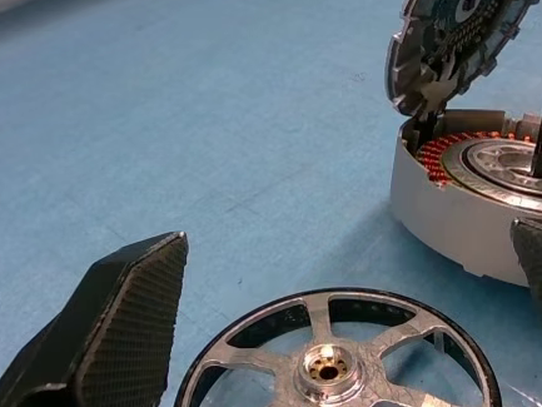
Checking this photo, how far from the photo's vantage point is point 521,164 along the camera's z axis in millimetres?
167

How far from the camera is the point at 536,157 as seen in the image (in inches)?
6.35

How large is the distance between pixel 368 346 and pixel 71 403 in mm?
93

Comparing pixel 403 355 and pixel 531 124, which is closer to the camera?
pixel 403 355

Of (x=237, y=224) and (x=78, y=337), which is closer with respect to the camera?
(x=78, y=337)

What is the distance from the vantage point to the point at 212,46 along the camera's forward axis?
1.204ft

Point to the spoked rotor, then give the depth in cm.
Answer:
[338,378], 13.1 cm

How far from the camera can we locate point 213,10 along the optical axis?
16.32 inches

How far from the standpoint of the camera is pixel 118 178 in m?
0.261

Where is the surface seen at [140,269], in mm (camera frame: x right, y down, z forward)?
(-21, 11, 83)

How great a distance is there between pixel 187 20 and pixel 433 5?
11.99 inches

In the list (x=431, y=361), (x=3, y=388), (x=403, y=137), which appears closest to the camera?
(x=3, y=388)

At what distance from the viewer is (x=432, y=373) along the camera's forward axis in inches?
5.75

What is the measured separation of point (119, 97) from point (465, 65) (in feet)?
0.754

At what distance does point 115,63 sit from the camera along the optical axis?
365mm

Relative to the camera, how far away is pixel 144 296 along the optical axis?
0.273 ft

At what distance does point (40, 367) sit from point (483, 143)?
165 mm

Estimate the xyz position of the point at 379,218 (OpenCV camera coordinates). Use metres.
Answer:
(0.046, 0.006, 0.209)
